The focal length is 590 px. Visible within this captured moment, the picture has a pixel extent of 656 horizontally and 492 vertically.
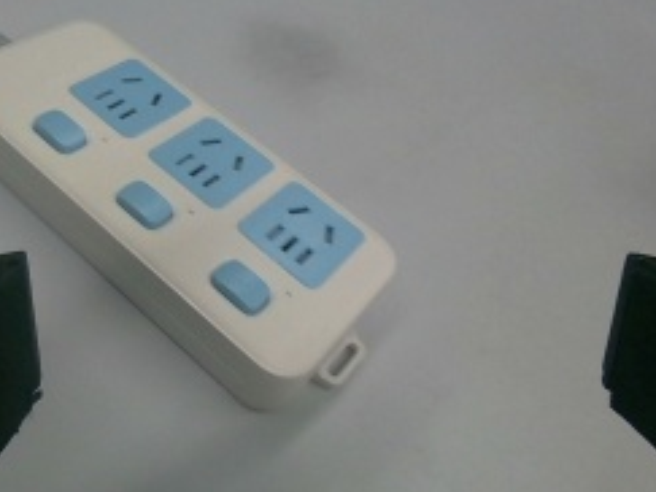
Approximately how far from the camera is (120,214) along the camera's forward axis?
183mm

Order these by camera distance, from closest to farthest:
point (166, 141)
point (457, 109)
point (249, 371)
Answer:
point (249, 371) → point (166, 141) → point (457, 109)

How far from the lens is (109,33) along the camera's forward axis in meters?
0.232

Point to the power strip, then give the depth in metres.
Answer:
(168, 214), 0.187 metres

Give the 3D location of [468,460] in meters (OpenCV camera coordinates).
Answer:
(0.046, 0.072, 0.203)

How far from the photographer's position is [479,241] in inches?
10.57

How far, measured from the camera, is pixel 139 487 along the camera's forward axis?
164 millimetres

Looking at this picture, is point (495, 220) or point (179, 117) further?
point (495, 220)

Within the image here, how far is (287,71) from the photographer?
0.987ft

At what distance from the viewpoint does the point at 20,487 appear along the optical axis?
0.153 metres

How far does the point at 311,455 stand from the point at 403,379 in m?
0.046

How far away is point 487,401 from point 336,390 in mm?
58

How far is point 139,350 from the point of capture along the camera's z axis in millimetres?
187

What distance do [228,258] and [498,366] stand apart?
11.4cm

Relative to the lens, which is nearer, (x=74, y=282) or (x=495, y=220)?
(x=74, y=282)

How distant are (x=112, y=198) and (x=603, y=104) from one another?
0.314 metres

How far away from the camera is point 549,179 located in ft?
1.026

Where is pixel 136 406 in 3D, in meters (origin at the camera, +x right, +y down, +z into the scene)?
(-0.059, 0.049, 0.176)
